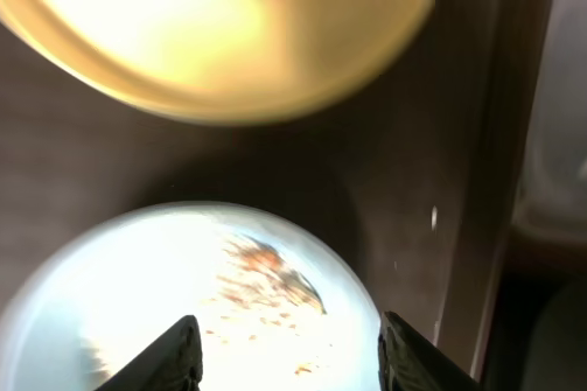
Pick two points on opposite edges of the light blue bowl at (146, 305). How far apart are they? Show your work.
Actual size ~ 15.5 cm
Edge pixels: (6, 311), (377, 311)
Size in the image = 377 - 6 = 371 px
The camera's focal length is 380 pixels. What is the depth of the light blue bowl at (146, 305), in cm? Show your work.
Distance = focal length * actual size / size in the image = 380 * 15.5 / 371 = 15.9 cm
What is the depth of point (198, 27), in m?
0.150
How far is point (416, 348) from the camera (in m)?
0.077
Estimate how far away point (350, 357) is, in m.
0.160
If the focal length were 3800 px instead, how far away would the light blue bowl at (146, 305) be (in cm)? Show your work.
Distance = focal length * actual size / size in the image = 3800 * 15.5 / 371 = 158.8 cm
